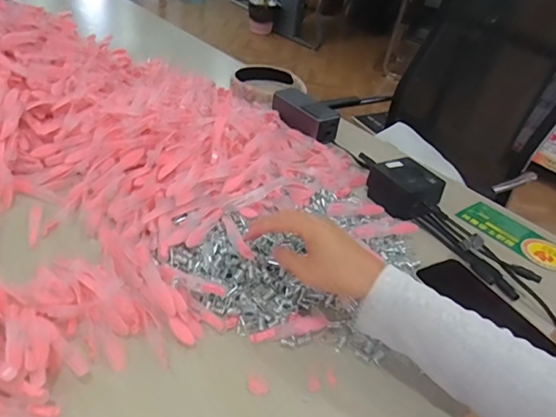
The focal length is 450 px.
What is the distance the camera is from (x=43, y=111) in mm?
606

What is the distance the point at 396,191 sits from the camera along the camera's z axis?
0.597m

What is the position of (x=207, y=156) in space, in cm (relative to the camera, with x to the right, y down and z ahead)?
(-9.5, -6.9, 60.4)

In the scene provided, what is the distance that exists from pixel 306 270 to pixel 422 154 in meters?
0.925

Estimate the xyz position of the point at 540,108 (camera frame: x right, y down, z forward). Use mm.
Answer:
(1297, -492, 2290)

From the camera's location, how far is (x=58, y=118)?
60.6 cm

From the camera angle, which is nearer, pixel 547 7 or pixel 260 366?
pixel 260 366

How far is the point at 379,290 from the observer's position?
366 millimetres

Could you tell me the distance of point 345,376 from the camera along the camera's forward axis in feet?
1.317

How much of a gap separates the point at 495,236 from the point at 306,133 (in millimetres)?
320

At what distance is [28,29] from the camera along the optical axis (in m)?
0.677

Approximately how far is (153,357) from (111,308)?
0.199ft

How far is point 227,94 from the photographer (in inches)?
33.01

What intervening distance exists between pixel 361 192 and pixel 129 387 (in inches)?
16.00

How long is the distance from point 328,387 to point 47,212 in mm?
369

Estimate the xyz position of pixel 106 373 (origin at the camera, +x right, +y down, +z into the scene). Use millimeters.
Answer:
(-142, 136, 368)

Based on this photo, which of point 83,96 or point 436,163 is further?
point 436,163

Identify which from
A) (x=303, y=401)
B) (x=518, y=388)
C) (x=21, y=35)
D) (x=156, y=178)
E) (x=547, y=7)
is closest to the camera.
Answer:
(x=518, y=388)

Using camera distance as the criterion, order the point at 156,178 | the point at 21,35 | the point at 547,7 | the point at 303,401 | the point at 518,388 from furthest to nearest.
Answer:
1. the point at 547,7
2. the point at 21,35
3. the point at 156,178
4. the point at 303,401
5. the point at 518,388

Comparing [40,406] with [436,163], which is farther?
[436,163]

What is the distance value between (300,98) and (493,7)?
0.739 metres

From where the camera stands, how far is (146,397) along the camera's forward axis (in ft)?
1.174

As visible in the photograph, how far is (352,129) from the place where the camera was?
0.799m
